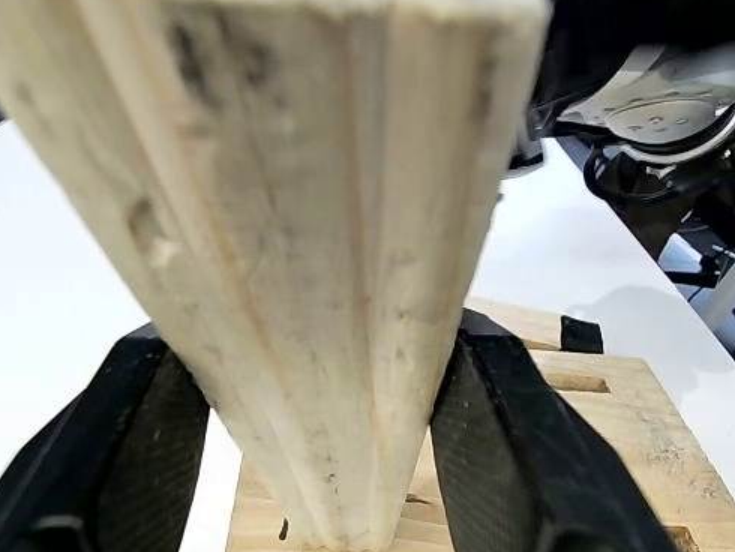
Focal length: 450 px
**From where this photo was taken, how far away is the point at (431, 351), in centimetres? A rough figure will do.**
roughly 7 centimetres

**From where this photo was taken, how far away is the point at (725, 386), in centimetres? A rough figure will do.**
roughly 33 centimetres

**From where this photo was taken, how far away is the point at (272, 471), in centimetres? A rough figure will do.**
roughly 9 centimetres

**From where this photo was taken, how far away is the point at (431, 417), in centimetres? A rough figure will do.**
roughly 8 centimetres

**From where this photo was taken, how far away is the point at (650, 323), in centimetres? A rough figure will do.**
roughly 37 centimetres

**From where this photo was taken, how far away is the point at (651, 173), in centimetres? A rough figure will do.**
roughly 30 centimetres

